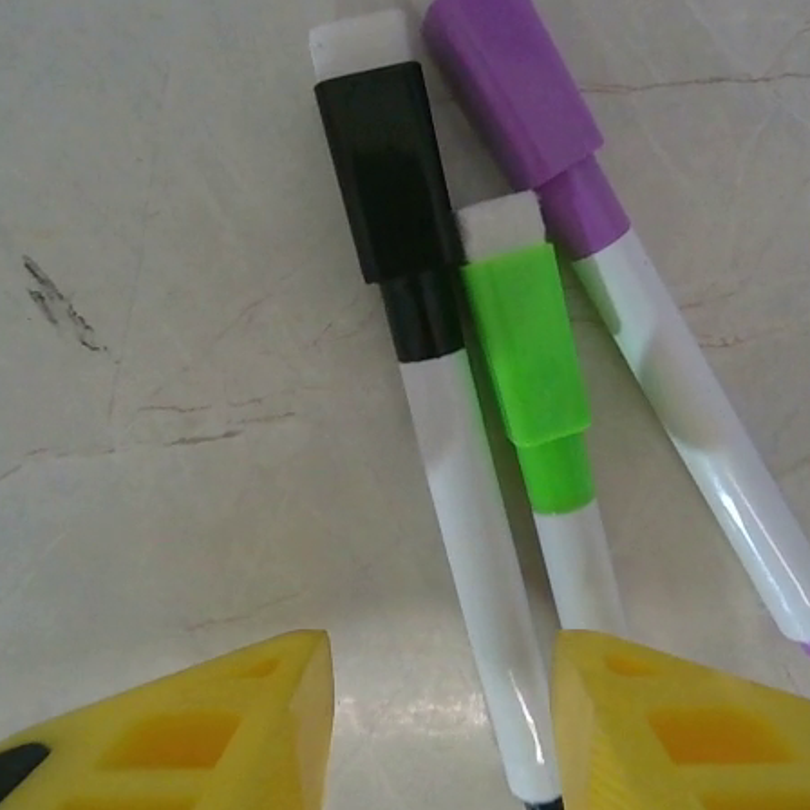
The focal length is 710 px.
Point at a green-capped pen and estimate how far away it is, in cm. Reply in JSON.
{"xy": [512, 270], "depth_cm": 8.6}
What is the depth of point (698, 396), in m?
0.10
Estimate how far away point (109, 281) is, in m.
0.09
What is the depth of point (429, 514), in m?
0.10
